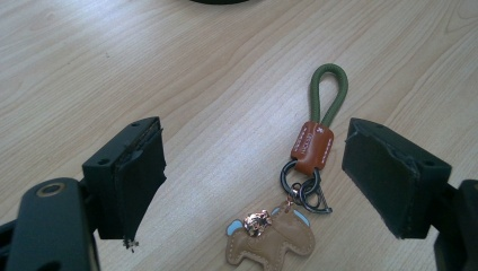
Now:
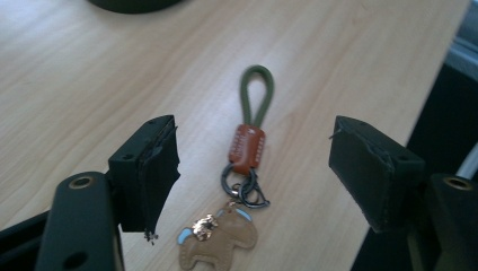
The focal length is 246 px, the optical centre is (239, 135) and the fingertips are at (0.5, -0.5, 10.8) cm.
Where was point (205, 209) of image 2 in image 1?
[260, 204]
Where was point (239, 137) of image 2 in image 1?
[305, 134]
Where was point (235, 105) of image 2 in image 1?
[303, 102]
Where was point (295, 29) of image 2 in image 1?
[376, 33]
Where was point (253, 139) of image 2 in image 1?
[320, 139]
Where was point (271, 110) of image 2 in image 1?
[341, 111]
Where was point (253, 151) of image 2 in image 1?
[319, 151]
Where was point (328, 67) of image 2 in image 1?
[412, 75]
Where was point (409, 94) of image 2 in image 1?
out of view
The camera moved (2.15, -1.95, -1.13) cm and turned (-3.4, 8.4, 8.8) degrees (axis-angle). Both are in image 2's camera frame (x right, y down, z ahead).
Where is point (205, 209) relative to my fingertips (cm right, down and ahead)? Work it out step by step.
Same point in image 1: (260, 204)
Lens distortion: small
With the camera's turn undone = (260, 204) rotated by (3.4, -8.4, -8.8) degrees = (233, 187)
Disparity in x = 233 - 205 = 28 px
Pixels from centre = 233 - 239 = -6 px
Depth = (focal length × move right - pixels from centre × move ahead) / disparity = (246 × 2.15 - (-6) × (-1.13)) / 28 = (528.9 - 6.78) / 28 = 522.12 / 28 = 18.6 cm
Right of the camera = (x - centre x) × depth / focal length = (205 - 239) × 18.6 / 246 = -2.6 cm
Down from the camera = (y - centre y) × depth / focal length = (209 - 135) × 18.6 / 246 = 5.6 cm
Offset = (right, down, depth) - fingertips = (-2.6, 5.6, 18.6) - (0.5, -0.5, 10.8) = (-3.1, 6.1, 7.8) cm
Is that point where the fingertips would close? no
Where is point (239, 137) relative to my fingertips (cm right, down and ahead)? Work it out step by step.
Same point in image 1: (305, 134)
Lens distortion: small
With the camera's turn undone = (305, 134) rotated by (3.4, -8.4, -8.8) degrees = (266, 113)
Disparity in x = 266 - 239 = 27 px
Pixels from centre = 266 - 239 = 27 px
Depth = (focal length × move right - pixels from centre × move ahead) / disparity = (246 × 2.15 - 27 × (-1.13)) / 27 = (528.9 - (-30.51)) / 27 = 559.41 / 27 = 20.7 cm
Right of the camera = (x - centre x) × depth / focal length = (239 - 239) × 20.7 / 246 = 0.0 cm
Down from the camera = (y - centre y) × depth / focal length = (137 - 135) × 20.7 / 246 = 0.2 cm
Offset = (right, down, depth) - fingertips = (0.0, 0.2, 20.7) - (0.5, -0.5, 10.8) = (-0.5, 0.7, 9.9) cm
Is that point where the fingertips would close? no
